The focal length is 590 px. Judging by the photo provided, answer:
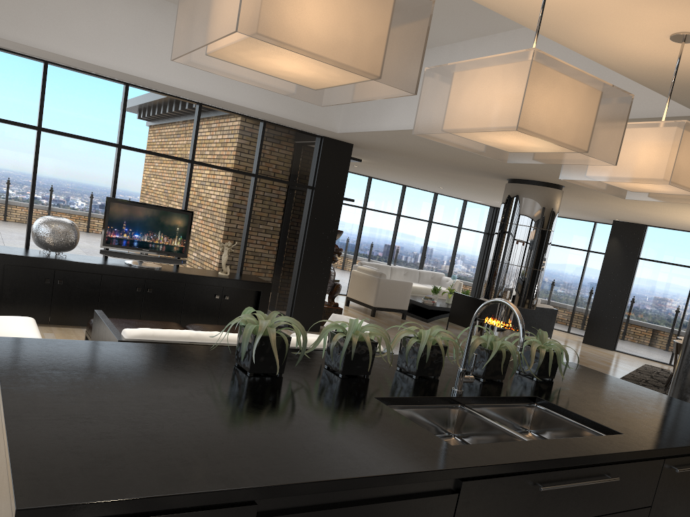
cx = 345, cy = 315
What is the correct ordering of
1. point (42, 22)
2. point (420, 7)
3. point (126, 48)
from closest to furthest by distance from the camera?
point (420, 7) → point (42, 22) → point (126, 48)

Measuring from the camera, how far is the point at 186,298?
6.99m

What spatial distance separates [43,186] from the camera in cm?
658

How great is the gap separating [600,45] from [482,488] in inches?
93.6

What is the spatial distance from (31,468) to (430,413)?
1.47m

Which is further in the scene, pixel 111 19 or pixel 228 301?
pixel 228 301

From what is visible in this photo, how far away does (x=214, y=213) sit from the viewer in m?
7.65

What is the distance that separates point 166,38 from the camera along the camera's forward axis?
6.28 meters

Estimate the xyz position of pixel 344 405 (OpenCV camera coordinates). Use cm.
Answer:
(0, 30, 197)

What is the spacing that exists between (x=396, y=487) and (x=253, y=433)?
403mm

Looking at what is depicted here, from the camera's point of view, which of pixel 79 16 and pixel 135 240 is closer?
pixel 79 16

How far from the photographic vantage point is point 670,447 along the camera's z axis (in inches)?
86.4

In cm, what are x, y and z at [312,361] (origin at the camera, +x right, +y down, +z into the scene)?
(-13, 19, 249)

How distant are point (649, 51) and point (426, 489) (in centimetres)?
252

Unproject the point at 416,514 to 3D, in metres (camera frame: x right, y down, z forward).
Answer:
(0.19, 0.53, 1.57)

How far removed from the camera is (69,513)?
3.57ft

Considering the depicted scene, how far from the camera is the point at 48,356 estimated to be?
6.24 feet

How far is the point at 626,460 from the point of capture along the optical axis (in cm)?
205

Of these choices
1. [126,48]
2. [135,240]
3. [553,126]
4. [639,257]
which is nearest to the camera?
[553,126]

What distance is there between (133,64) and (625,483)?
6.09 m

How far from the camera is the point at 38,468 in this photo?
1.19 m

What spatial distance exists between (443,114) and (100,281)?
523 cm

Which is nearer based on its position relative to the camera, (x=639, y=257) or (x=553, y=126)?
(x=553, y=126)
